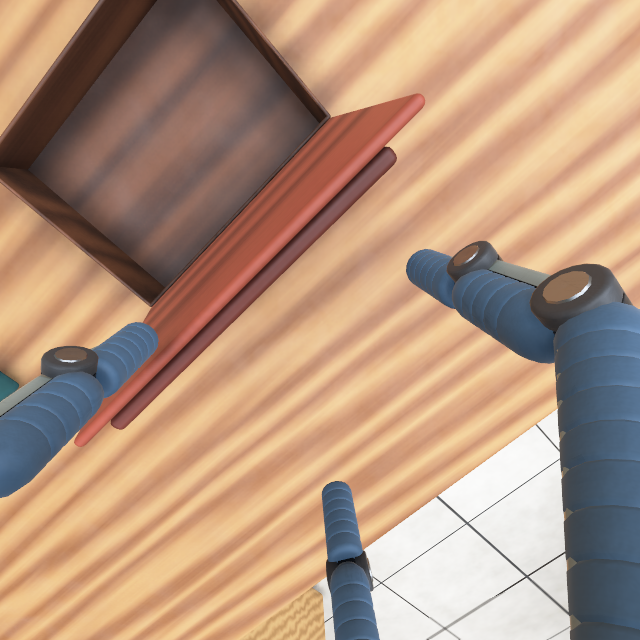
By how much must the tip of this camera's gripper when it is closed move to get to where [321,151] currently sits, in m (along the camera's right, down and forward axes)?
(0.009, -0.120, 0.035)

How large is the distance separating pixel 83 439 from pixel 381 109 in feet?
0.682

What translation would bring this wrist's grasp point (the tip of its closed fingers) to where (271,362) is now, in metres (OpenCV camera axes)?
(-0.045, 0.022, 0.229)

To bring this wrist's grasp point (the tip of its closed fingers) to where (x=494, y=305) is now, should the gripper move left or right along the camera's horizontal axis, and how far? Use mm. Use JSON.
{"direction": "right", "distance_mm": 50}

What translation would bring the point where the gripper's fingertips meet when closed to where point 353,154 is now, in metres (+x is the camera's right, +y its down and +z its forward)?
(0.022, -0.091, -0.024)

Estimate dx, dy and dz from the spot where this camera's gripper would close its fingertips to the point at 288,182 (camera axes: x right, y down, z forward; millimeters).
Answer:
(-11, -108, 48)

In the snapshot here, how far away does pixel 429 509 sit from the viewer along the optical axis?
1523mm

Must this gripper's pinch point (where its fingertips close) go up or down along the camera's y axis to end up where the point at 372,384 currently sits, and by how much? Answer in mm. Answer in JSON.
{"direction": "down", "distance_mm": 49}

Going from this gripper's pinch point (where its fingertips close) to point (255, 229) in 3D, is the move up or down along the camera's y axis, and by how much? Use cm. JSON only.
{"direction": "up", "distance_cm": 7.4}

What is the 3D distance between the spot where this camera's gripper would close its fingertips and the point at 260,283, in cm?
4.6

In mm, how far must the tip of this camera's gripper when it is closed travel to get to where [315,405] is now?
261

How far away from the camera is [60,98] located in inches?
11.02

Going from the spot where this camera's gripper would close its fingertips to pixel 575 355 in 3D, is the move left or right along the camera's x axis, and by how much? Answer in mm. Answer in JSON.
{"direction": "right", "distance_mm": 51}

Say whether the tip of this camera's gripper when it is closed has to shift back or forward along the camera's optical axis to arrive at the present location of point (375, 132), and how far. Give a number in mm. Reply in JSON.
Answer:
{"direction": "back", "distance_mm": 27}

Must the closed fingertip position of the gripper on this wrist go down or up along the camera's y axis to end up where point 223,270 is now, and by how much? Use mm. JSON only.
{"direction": "up", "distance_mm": 50}

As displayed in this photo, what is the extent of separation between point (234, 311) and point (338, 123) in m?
0.144

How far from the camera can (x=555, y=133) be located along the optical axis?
333mm

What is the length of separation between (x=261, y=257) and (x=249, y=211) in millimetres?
121

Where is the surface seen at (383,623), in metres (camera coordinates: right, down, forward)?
(0.313, 1.497, 1.754)

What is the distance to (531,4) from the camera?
0.299m
